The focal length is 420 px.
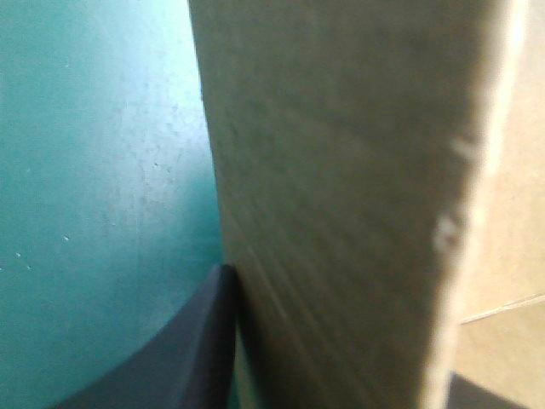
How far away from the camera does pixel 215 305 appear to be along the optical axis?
0.302 ft

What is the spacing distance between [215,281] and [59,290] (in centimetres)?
22.5

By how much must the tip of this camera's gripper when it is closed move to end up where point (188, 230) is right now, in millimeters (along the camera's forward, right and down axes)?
(188, -61, 3)

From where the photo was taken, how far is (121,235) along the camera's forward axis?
29.6 centimetres

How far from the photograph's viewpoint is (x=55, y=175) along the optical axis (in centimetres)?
29.2

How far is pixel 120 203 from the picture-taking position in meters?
0.299

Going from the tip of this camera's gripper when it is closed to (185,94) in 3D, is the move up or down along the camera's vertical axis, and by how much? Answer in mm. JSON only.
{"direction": "up", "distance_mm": 100}

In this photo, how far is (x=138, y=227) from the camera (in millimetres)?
300

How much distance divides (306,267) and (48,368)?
0.271 meters

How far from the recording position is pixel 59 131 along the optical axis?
296mm

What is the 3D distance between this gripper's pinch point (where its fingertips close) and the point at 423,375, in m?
0.069

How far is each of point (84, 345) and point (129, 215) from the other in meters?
0.090

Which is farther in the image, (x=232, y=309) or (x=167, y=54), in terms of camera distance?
(x=167, y=54)

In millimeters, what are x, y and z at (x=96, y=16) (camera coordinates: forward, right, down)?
(315, -128, -124)

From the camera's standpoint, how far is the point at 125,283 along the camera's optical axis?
0.961ft

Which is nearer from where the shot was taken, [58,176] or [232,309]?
[232,309]

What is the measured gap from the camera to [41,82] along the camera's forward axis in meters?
0.298

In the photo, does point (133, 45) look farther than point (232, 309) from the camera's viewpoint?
Yes

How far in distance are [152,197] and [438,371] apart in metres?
0.273

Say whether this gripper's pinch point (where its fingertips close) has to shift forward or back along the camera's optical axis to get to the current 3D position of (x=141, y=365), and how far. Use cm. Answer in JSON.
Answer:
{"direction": "back", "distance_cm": 5.0}

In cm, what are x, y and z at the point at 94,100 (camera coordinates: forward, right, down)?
(30.6, -12.6, -6.0)

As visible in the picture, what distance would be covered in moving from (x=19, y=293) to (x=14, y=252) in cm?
2.7

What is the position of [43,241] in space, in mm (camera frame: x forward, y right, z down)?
(284, -151, 39)

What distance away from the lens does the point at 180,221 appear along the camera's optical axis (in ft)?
1.009

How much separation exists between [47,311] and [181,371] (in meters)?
0.254
